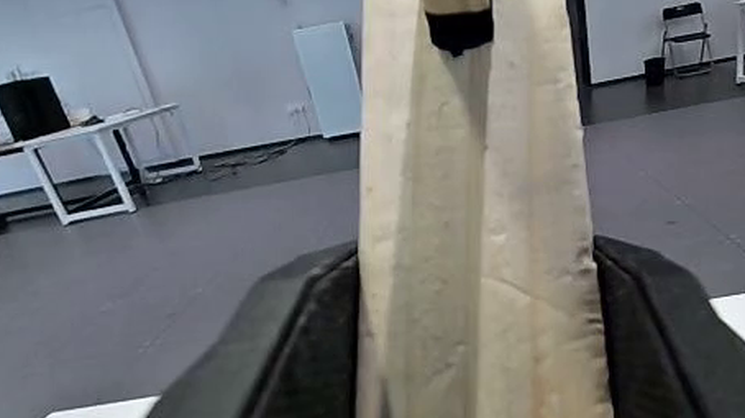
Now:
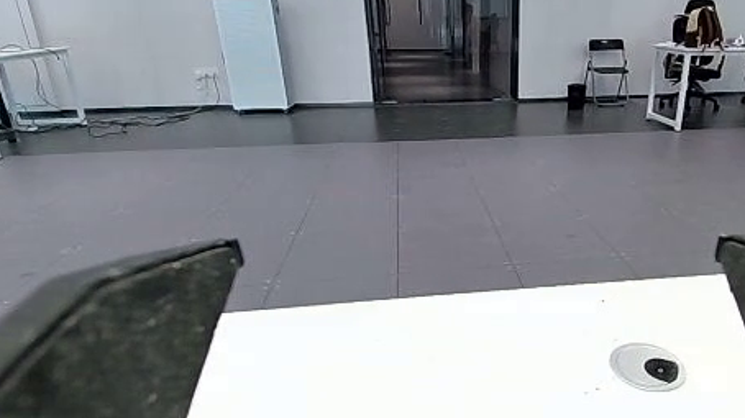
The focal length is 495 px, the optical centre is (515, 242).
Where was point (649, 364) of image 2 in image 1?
out of view
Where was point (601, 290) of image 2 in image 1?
out of view
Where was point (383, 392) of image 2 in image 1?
out of view
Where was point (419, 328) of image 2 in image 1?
hidden
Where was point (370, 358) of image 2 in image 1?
hidden
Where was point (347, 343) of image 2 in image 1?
hidden
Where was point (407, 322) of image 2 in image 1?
hidden
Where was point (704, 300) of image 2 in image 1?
out of view
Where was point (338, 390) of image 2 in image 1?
out of view
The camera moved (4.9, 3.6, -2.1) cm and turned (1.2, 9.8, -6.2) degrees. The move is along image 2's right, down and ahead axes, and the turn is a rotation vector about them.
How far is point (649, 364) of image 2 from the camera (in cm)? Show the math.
Match in image 1: out of view, so can't triangulate
Depth by eye ≈ 42.5 cm
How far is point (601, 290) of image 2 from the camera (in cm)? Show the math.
Match in image 1: out of view, so can't triangulate
Depth by eye ≈ 54.0 cm
